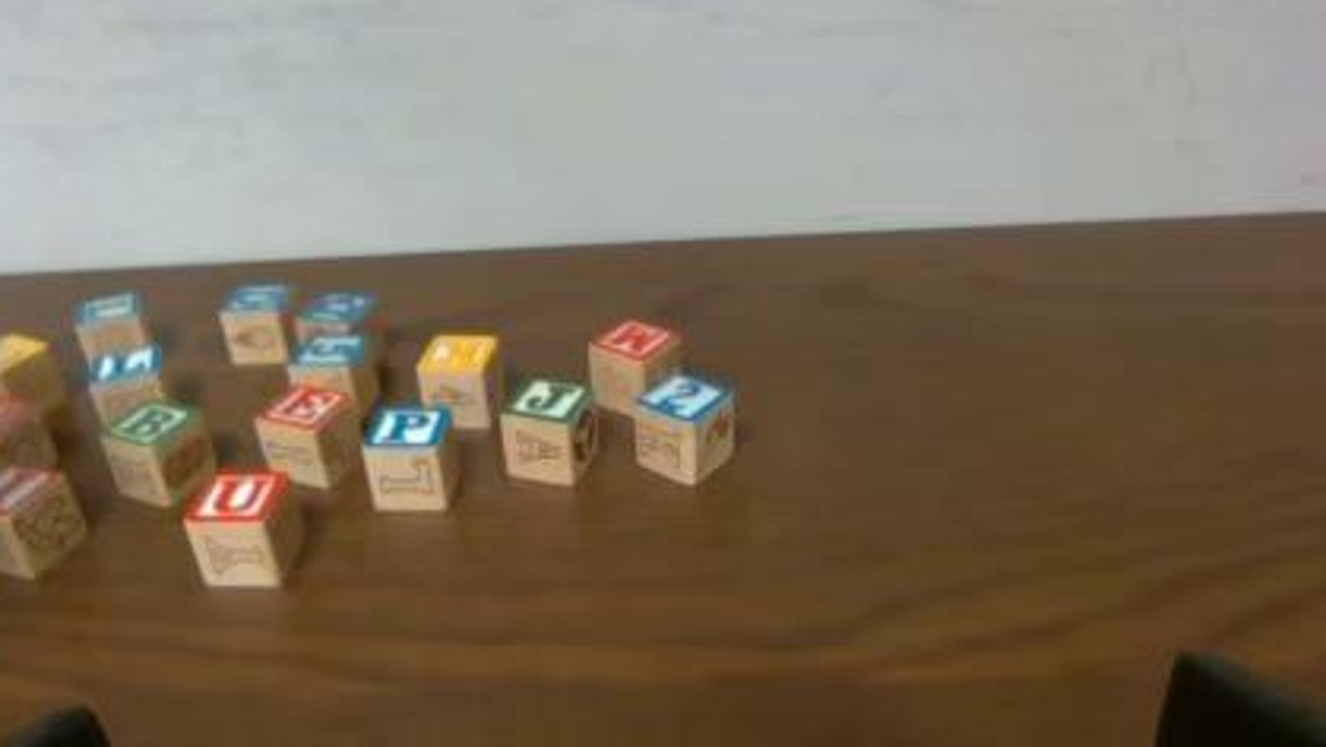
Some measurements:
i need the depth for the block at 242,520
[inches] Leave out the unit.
14.1
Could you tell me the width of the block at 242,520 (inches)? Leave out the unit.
1.6
